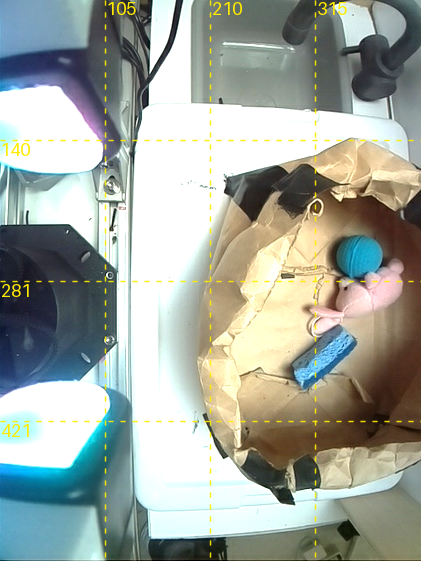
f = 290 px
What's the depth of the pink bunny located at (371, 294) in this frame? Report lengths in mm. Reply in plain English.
285 millimeters.
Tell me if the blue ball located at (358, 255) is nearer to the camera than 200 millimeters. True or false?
False.
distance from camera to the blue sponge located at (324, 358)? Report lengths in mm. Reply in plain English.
287 millimeters or so.
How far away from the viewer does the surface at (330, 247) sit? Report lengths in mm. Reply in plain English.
It's roughly 306 millimeters from the lens.
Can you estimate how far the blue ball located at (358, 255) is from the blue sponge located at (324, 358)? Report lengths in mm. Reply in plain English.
I get 109 millimeters.
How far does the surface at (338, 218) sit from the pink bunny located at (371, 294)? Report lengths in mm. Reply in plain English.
About 86 millimeters, straight-line.
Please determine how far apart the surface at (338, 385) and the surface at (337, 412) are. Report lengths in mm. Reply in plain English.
About 29 millimeters, straight-line.
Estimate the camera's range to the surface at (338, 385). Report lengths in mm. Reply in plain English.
306 millimeters, roughly.
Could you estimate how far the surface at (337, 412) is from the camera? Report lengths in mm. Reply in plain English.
It's roughly 304 millimeters from the lens.
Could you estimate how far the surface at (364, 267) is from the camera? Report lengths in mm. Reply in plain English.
Estimated at 287 millimeters.
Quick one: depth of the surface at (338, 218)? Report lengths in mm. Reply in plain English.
Depth: 306 millimeters.
